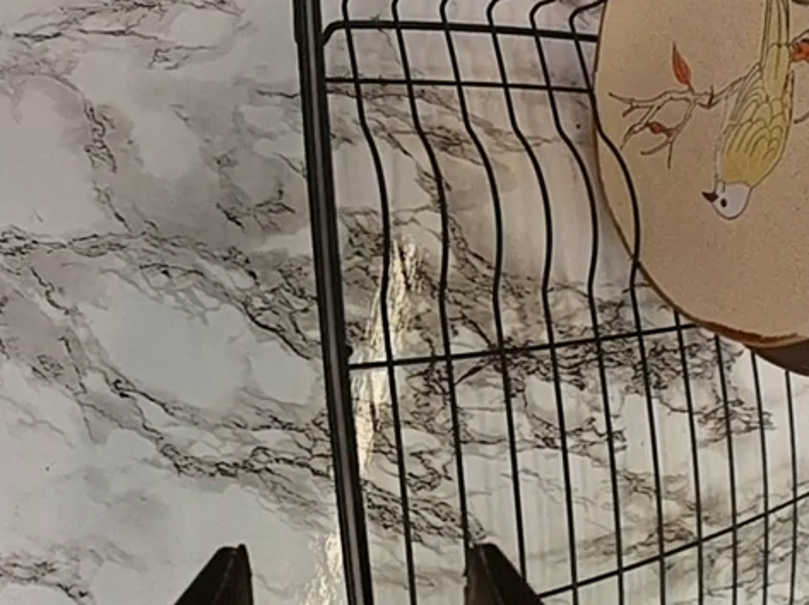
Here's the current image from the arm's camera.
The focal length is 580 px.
[request] Should a stitched panorama frame go on the left or right edge to reveal more space on the bird's side of the gripper?
[reply] Right
[request] If the gripper and the bird were listed in the camera's left-to-right order, would the bird come last?
[reply] Yes
